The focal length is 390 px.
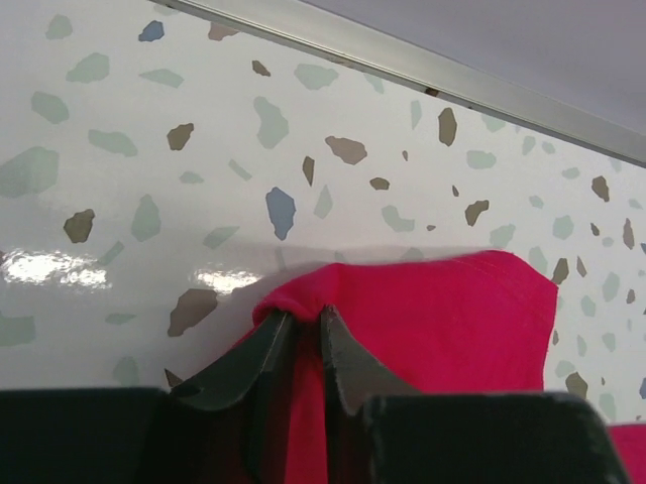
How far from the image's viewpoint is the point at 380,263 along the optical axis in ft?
0.608

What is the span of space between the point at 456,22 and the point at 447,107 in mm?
43

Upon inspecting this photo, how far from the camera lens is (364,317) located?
172 millimetres

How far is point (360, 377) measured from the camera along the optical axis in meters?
0.079

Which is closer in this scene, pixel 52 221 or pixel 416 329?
pixel 52 221

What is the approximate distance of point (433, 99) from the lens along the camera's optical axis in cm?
20.3

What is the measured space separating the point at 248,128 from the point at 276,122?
1.2cm

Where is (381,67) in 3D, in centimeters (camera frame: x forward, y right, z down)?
(20.5, 2.7, -9.3)

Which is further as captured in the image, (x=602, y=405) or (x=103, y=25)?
(x=602, y=405)

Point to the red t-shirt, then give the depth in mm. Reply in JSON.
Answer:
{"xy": [434, 323], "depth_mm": 187}

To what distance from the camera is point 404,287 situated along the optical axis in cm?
18.1

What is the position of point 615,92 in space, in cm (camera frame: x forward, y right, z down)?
(25.3, 18.6, -10.0)

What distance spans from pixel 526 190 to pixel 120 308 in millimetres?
215

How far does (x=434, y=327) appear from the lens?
18.7 cm

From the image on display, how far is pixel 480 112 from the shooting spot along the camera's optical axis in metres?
0.232

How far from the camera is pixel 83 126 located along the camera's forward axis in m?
0.139

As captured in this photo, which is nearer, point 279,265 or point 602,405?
point 279,265

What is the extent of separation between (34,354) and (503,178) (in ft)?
0.748
